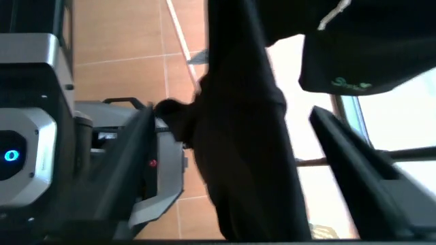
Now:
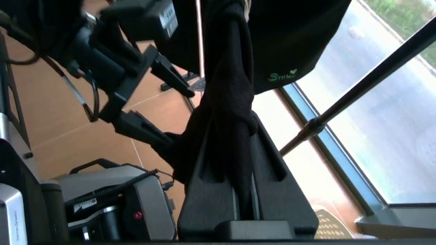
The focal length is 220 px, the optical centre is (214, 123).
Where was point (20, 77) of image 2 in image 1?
out of view
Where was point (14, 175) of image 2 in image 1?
[53, 105]
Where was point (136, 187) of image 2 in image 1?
[158, 137]
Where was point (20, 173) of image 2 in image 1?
[59, 103]
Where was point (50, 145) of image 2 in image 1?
[92, 68]
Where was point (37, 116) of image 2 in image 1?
[87, 35]
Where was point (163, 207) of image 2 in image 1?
[177, 163]
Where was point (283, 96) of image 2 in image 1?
[334, 95]
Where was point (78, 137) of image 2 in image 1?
[118, 68]
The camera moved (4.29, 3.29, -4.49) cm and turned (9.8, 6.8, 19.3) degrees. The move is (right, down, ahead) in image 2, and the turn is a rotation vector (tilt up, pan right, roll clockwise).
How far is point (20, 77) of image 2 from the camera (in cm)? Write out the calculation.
Match in image 1: out of view, so can't triangulate
Depth by eye ≈ 133.2 cm
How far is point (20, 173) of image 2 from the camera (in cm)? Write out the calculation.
Match in image 1: (59, 103)
Lens distortion: small
Without the rotation = (59, 103) rotated by (-9.8, -6.8, -19.3) degrees = (22, 204)
Disparity in y = 204 − 173 = 31 px
Pixels from centre = 204 − 123 = 81 px
Depth = (focal length × move down − pixels from centre × move ahead) / disparity = (220 × 3.29 − 81 × (-4.49)) / 31 = (723.8 − (-363.69)) / 31 = 1087.49 / 31 = 35.1 cm
